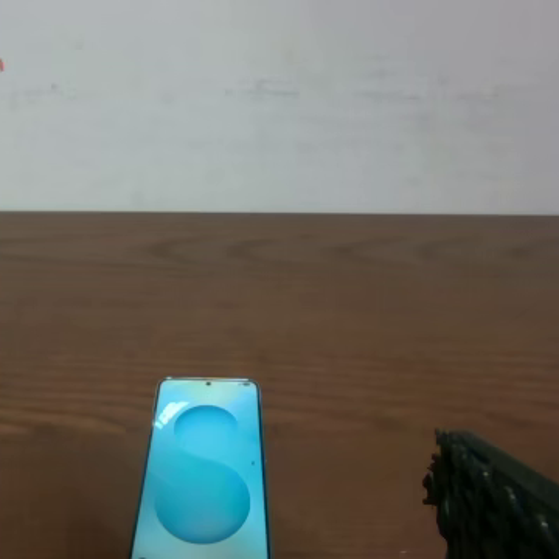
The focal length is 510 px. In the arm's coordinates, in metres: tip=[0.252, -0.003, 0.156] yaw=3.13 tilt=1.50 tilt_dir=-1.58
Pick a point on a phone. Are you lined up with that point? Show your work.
Phone: at (204, 482)
Spot straight below the gripper: below the image
Offset right in the image ≈ 0.005 m
Offset up in the image ≈ 0.119 m
Image right, in the arm's axes = (cos(yaw), sin(yaw)) = (cos(3.13), sin(3.13)) = (-1.000, 0.012)
Image up, in the arm's axes = (-sin(yaw), cos(yaw)) = (-0.012, -1.000)
Move = offset right × image right + offset up × image up = 0.005 × (-1.000, 0.012) + 0.119 × (-0.012, -1.000) = (-0.006, -0.119) m
Target = tip + move = (0.252, -0.003) + (-0.006, -0.119) = (0.246, -0.122) m
Distance to move = √((-0.006)² + (-0.119)²) = 0.119 m
Lined up (within 0.02 m)? 0.119 ≥ 0.02, so no
